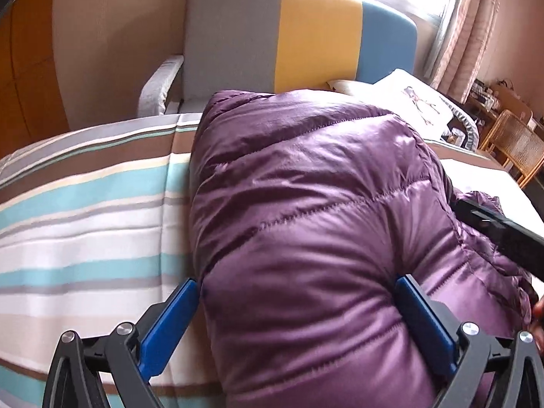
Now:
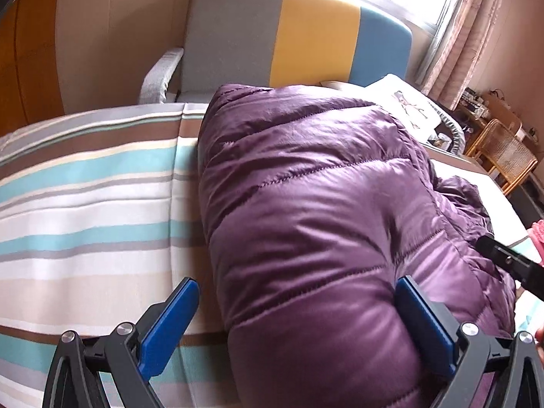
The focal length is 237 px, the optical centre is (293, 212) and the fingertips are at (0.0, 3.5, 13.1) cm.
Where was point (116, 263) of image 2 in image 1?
[106, 302]
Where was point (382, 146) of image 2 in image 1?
[401, 170]
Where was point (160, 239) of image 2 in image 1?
[150, 276]
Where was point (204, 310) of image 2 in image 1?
[199, 358]
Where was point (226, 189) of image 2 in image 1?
[218, 226]
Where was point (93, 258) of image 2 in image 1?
[83, 296]
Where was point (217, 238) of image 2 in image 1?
[209, 289]
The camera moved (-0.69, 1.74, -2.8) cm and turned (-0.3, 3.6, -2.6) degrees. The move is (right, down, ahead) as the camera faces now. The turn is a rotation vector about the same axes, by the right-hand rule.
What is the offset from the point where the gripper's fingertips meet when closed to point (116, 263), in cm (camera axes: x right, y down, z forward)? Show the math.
Same point in image 1: (106, 302)
Lens distortion: too large to triangulate
Estimated depth ≈ 13.1 cm
Right of the camera ≈ -12.6 cm
Down from the camera ≈ 3.6 cm
Offset = (right, down, depth) - fingertips = (-12.6, 3.6, 13.1) - (0.0, 3.5, 13.1) = (-12.6, 0.1, 0.0) cm
Is that point where the fingertips would close? no
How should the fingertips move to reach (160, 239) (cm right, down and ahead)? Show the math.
Same point in image 1: (150, 276)
Lens distortion: too large to triangulate
Estimated depth ≈ 15.7 cm
Right of the camera ≈ -10.0 cm
Down from the camera ≈ 2.0 cm
Offset = (right, down, depth) - fingertips = (-10.0, 2.0, 15.7) - (0.0, 3.5, 13.1) = (-10.0, -1.5, 2.6) cm
Is that point where the fingertips would close? no
